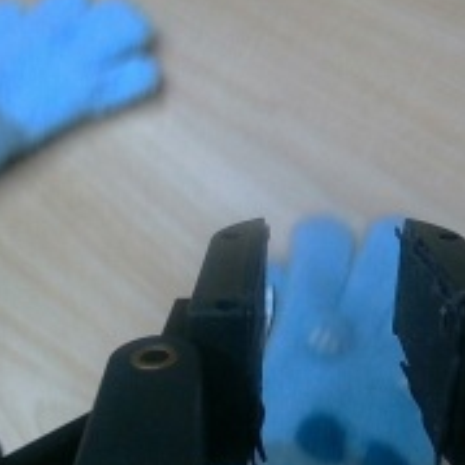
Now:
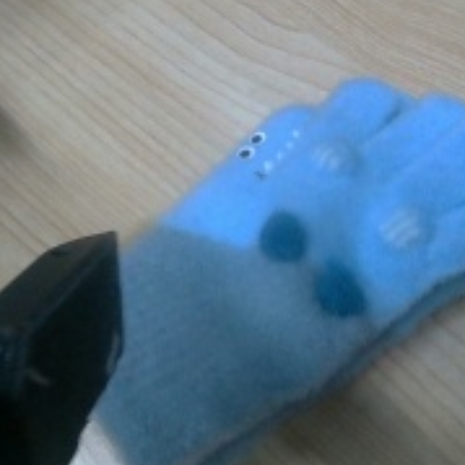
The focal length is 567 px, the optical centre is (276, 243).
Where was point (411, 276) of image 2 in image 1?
[46, 95]
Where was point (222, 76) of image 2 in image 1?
out of view
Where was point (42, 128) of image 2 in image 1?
out of view
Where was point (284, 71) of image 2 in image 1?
out of view
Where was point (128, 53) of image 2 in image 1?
out of view
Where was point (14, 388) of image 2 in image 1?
on the gripper
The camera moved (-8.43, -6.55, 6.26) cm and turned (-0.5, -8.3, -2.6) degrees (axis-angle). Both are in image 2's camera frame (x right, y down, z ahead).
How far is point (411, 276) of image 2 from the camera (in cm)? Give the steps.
Same point in image 1: (46, 95)
Lens distortion: small
With the camera's turn undone = (46, 95) rotated by (0.5, 8.3, 2.6) degrees = (143, 88)
Shift in x = 143 - 411 = -268 px
Pixels from centre = 143 - 276 = -133 px
Depth = (focal length × move right - pixels from centre × move ahead) / shift = (567 × (-8.43) - (-133) × 6.26) / (-268) = (-4779.81 - (-832.58)) / (-268) = -3947.23 / (-268) = 14.7 cm
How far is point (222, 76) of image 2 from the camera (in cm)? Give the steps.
Same point in image 1: out of view, so can't triangulate
Estimated depth ≈ 20.4 cm
